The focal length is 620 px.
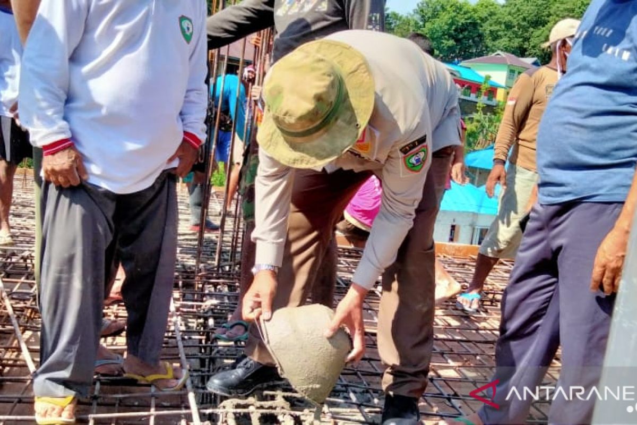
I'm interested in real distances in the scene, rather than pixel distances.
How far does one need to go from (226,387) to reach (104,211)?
78 centimetres

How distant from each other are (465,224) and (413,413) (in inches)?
401

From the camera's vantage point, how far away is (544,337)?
203 centimetres

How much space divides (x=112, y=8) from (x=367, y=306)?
238 cm

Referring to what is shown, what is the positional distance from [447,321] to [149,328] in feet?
6.84

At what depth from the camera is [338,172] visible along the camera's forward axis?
2283mm

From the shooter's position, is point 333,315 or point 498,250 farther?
point 498,250

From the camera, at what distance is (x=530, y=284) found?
2.07 meters

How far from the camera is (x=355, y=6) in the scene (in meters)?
2.43

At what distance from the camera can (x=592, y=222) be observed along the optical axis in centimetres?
184

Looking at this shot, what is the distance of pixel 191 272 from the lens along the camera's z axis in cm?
378

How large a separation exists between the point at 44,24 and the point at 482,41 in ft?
220

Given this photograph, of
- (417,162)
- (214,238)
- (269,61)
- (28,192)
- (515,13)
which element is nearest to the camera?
(417,162)

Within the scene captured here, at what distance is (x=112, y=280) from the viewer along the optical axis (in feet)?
7.53

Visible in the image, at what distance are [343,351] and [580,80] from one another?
113 centimetres

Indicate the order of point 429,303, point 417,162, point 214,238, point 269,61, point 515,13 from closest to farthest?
1. point 417,162
2. point 429,303
3. point 269,61
4. point 214,238
5. point 515,13

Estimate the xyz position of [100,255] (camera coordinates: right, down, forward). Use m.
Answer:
(-0.71, 0.14, 1.99)

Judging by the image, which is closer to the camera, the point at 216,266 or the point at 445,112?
the point at 445,112

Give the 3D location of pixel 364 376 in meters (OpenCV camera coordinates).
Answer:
(0.21, 0.74, 2.78)

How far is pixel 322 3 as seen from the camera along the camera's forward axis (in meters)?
2.51

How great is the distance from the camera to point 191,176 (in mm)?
4699

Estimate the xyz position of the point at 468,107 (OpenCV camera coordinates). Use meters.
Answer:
(8.30, -5.83, 34.06)

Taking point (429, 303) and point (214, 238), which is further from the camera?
point (214, 238)
